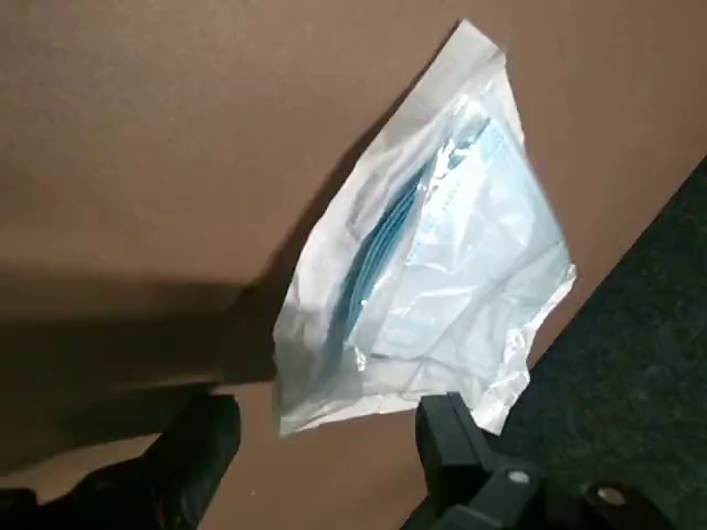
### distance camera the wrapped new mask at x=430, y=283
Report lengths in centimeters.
16.8 cm, roughly.

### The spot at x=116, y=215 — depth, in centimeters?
Roughly 9.9 cm from the viewpoint.

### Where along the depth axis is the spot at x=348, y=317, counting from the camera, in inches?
It's about 5.9 in away.

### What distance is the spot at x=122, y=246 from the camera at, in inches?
Estimated at 4.1 in.

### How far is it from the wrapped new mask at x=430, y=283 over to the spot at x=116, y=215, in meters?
approx 0.111 m

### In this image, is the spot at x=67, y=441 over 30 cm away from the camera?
No.

